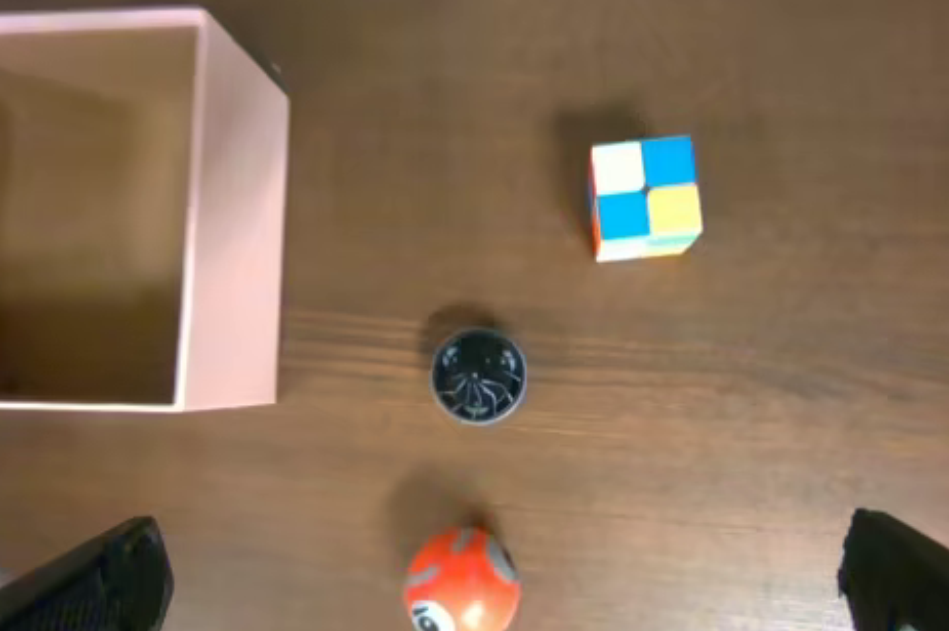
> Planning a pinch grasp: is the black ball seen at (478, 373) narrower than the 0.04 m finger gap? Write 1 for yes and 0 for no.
0
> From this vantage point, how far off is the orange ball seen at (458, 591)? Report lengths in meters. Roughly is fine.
0.32 m
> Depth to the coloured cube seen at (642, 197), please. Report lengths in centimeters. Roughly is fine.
33 cm
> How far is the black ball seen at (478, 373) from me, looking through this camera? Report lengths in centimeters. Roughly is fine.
36 cm
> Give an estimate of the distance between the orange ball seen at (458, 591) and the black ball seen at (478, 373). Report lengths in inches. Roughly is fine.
4 in
